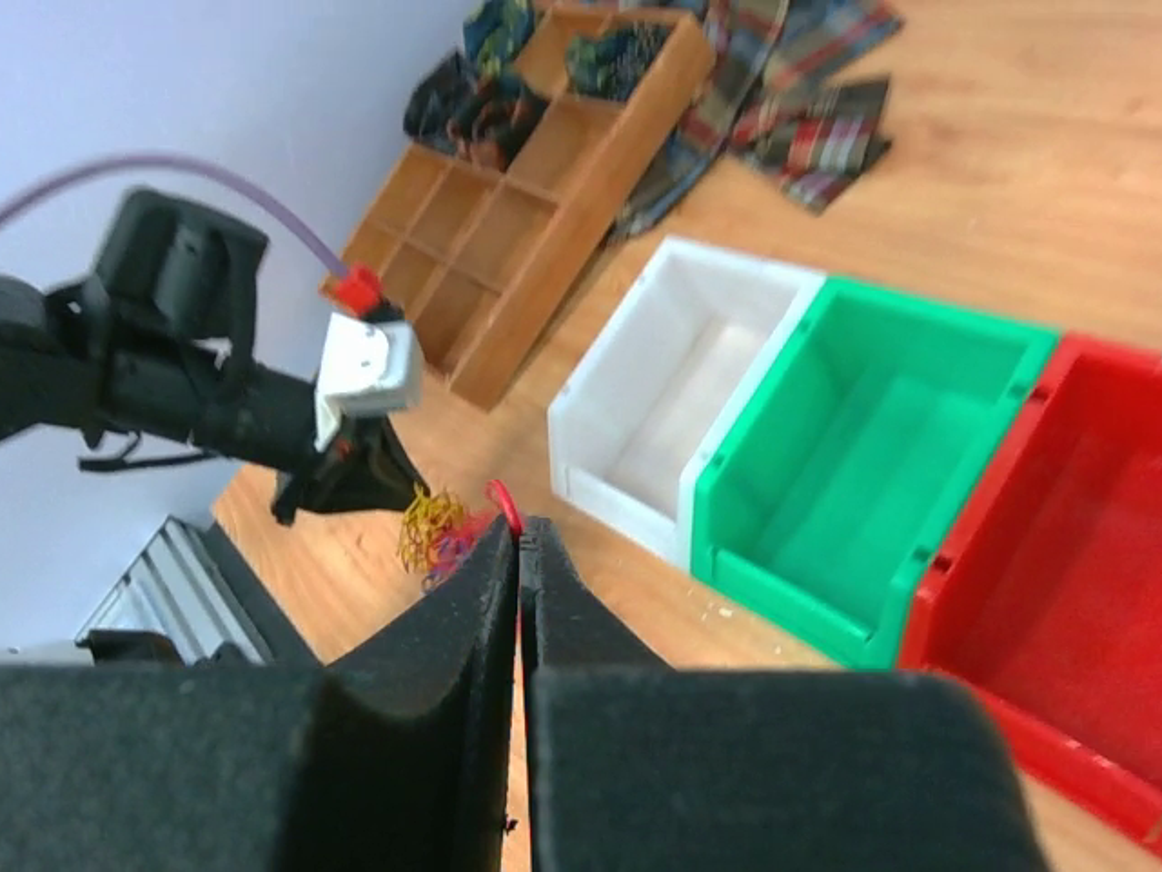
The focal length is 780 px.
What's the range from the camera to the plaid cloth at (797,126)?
0.586 m
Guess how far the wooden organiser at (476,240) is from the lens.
0.668 m
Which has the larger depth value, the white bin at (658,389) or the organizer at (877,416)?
the white bin
